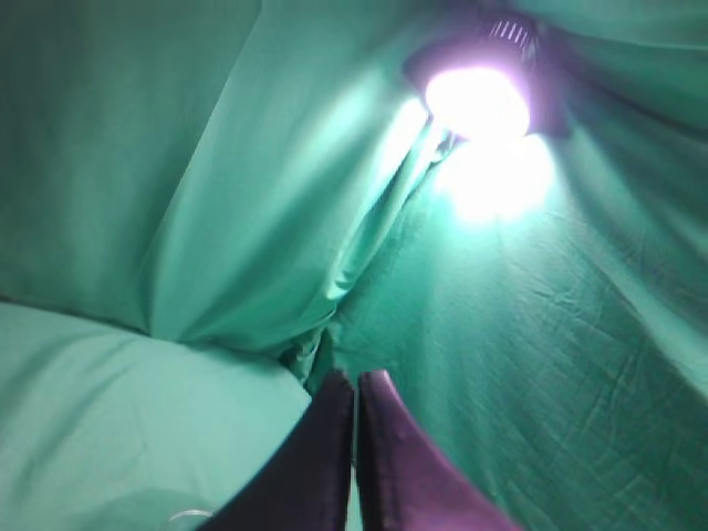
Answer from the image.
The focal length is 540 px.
> i need the depth for the bright lamp at (478, 102)
Report lengths in centimetres.
about 88.3 cm
> please estimate depth for the spot at pixel (160, 293)
Report lengths in centimetres.
about 89.1 cm
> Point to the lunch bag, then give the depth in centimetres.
I don't see the lunch bag anywhere in the frame.
> can visible? (yes/no)
no
